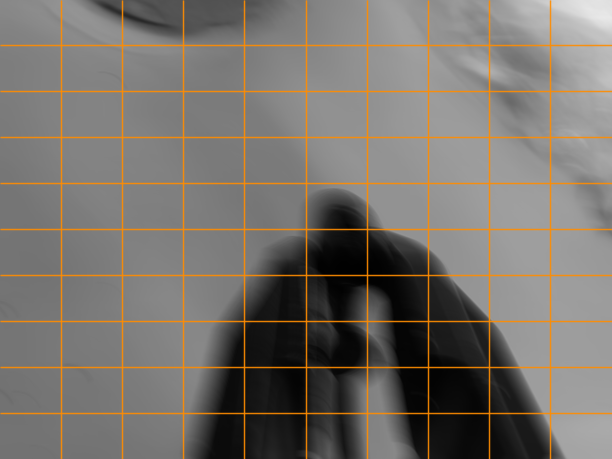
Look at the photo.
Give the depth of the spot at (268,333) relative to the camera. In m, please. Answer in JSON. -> {"answer_m": 0.07}
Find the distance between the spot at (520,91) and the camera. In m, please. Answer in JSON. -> {"answer_m": 0.39}
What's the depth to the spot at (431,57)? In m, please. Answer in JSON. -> {"answer_m": 0.37}
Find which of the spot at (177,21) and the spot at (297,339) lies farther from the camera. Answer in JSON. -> {"answer": "spot at (177,21)"}
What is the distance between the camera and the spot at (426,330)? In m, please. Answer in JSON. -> {"answer_m": 0.06}
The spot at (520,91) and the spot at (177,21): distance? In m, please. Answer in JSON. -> {"answer_m": 0.36}
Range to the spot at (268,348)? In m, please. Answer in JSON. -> {"answer_m": 0.06}
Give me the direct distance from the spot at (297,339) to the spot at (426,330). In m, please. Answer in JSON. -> {"answer_m": 0.02}
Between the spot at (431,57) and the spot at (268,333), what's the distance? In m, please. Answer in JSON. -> {"answer_m": 0.38}
